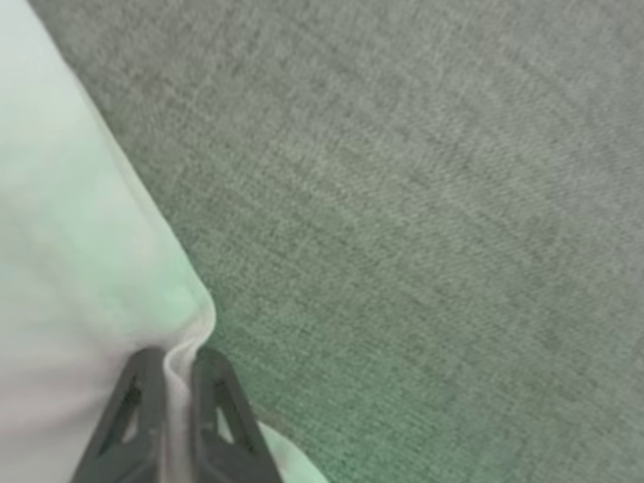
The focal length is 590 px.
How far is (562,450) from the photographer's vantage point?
14.2 centimetres

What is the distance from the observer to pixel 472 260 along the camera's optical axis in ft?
0.428

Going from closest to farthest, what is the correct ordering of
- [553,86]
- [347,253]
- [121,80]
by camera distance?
1. [121,80]
2. [347,253]
3. [553,86]

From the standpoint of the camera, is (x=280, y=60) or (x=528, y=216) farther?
(x=528, y=216)

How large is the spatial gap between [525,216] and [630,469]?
66 millimetres

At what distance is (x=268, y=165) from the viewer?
0.109m

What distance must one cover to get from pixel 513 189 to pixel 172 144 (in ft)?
0.242

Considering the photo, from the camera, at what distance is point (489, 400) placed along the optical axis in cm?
13.2

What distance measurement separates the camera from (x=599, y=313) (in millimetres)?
148

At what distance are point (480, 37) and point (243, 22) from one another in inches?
2.06

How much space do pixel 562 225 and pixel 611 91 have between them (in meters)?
0.035

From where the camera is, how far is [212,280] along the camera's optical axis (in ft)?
0.336

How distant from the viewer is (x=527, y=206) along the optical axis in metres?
0.138

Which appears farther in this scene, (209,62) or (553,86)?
(553,86)

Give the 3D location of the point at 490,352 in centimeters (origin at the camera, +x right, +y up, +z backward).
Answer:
(3.3, -2.3, -13.2)

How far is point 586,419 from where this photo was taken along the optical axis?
14.6cm

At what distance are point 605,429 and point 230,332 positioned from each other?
93 millimetres

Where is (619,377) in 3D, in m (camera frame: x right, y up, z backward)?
(0.065, -0.031, -0.151)

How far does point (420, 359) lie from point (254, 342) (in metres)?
0.036

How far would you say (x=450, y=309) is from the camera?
0.128m

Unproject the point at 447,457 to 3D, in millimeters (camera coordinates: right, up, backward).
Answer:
(24, -44, -127)

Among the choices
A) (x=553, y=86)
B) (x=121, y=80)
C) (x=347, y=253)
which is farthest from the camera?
(x=553, y=86)

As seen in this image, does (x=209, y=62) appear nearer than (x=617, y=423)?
Yes
